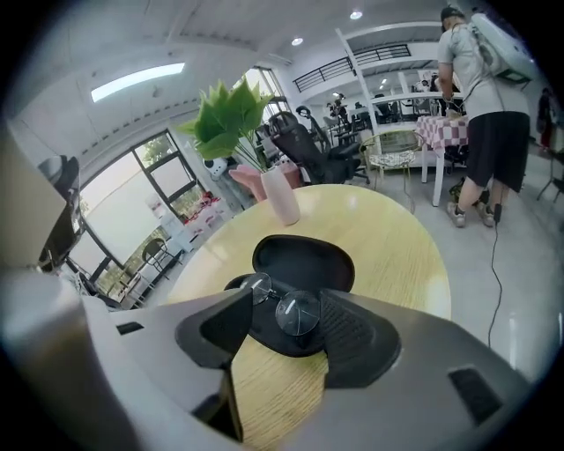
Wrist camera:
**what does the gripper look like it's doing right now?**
handling glasses at an open case

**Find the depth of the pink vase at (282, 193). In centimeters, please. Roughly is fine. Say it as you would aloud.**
twenty-six centimetres

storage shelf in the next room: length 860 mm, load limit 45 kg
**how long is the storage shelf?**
860 mm

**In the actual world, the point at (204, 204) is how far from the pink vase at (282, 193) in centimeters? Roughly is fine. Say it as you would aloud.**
three hundred twenty-four centimetres

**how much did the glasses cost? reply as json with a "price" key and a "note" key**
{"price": null, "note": "can't tell the price from a photo"}

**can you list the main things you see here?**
round table, glasses, black case, vase with leaves, office chair, person, windows, gripper

